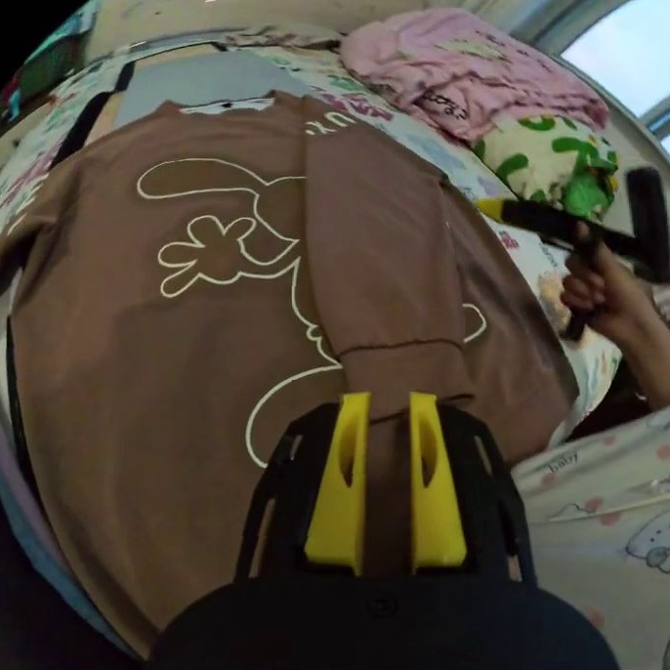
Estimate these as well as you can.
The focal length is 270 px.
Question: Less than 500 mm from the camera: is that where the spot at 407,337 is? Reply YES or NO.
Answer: YES.

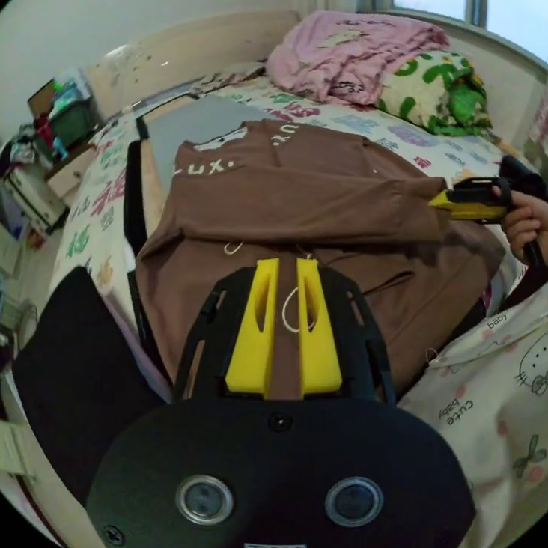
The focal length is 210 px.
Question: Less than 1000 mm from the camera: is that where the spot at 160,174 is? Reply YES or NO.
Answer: YES.

